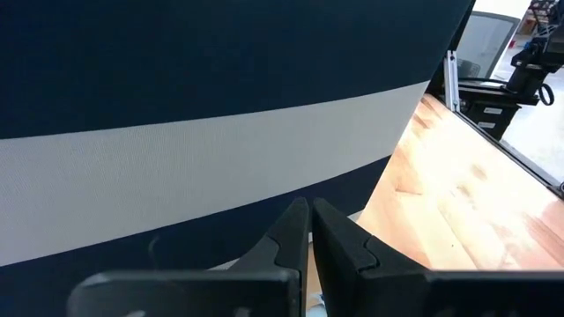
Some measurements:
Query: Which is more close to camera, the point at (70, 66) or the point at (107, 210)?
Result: The point at (70, 66)
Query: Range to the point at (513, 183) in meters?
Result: 0.397 meters
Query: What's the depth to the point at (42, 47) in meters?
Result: 0.080 meters
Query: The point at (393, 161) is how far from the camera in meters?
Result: 0.414 meters
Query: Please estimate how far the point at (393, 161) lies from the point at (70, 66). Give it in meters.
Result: 0.398 meters
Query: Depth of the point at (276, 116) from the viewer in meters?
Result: 0.138 meters
